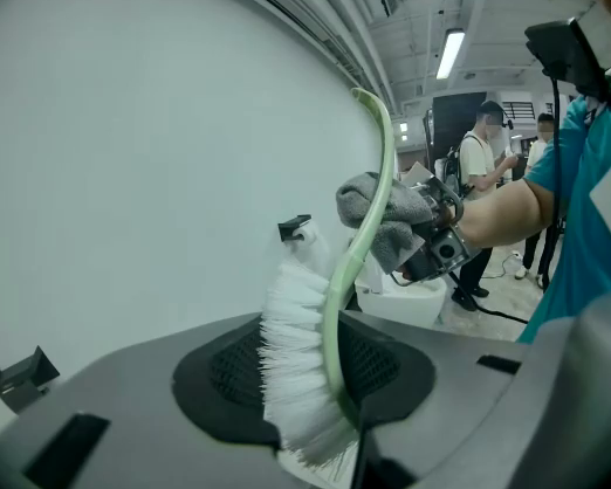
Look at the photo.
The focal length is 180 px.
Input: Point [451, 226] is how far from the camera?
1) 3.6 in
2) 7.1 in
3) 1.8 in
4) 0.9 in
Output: 2
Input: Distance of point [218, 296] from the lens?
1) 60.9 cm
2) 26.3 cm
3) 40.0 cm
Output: 1
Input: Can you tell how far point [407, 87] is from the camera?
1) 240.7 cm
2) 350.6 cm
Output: 1
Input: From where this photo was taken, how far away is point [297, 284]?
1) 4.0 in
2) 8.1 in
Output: 1
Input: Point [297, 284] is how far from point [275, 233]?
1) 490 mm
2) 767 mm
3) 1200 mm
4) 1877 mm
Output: 2
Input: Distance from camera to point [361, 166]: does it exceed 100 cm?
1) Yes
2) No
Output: 1
